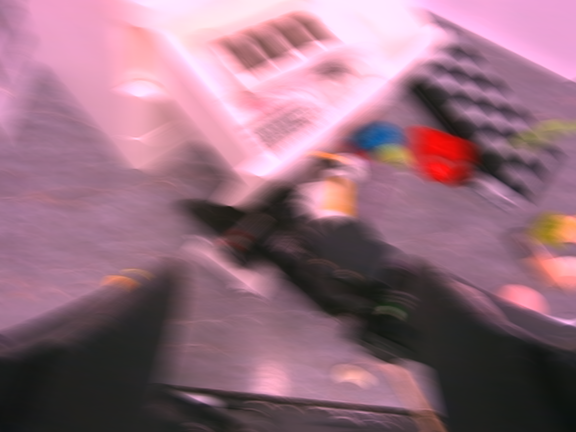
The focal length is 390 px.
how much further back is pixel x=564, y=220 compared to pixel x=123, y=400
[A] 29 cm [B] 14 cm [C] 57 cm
C
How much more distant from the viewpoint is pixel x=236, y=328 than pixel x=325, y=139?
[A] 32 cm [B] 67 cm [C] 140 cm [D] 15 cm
D
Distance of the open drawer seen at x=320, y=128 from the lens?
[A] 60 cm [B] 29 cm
B
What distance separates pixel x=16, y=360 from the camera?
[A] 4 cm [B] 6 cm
B
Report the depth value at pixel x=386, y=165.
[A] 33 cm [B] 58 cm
B
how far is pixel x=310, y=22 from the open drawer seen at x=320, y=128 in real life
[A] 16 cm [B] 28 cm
A
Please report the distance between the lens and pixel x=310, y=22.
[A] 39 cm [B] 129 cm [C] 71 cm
A
